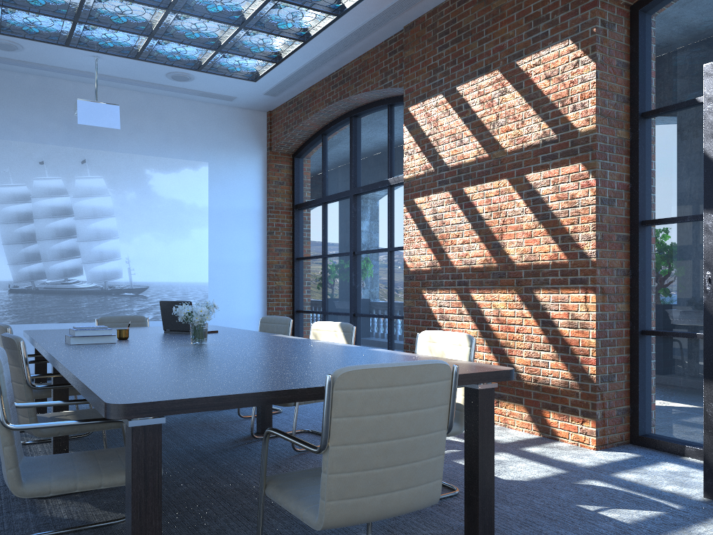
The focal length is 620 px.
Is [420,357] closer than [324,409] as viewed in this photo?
No

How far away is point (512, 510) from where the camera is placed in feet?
10.7

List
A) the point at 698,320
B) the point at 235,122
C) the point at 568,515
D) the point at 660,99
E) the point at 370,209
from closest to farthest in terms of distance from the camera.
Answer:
1. the point at 568,515
2. the point at 698,320
3. the point at 660,99
4. the point at 370,209
5. the point at 235,122

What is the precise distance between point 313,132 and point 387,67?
2477mm

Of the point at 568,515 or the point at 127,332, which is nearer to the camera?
the point at 568,515

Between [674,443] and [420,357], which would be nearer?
[420,357]

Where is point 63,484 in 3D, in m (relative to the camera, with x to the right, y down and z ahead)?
(-1.20, 0.88, 2.50)

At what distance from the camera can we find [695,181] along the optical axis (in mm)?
4441

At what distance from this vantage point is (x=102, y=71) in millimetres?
8106

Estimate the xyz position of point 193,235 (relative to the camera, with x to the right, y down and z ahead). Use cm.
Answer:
(-242, -47, 922)

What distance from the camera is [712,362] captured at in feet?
11.4

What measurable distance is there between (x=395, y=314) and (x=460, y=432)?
4.09 metres

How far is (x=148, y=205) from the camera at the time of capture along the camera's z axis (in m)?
8.90

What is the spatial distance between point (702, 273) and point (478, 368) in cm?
243

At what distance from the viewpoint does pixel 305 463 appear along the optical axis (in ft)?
13.7

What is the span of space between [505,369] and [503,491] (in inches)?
45.2

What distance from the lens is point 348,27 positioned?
266 inches

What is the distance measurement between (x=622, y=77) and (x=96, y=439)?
494 centimetres

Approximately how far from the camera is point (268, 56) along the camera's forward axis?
300 inches

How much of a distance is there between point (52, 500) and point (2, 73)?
21.6 ft

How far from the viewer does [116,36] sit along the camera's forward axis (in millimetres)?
7044

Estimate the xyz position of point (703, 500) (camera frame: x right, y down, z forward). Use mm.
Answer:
(1938, 1304, 3419)

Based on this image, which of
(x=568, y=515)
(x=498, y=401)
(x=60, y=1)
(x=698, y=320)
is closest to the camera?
(x=568, y=515)
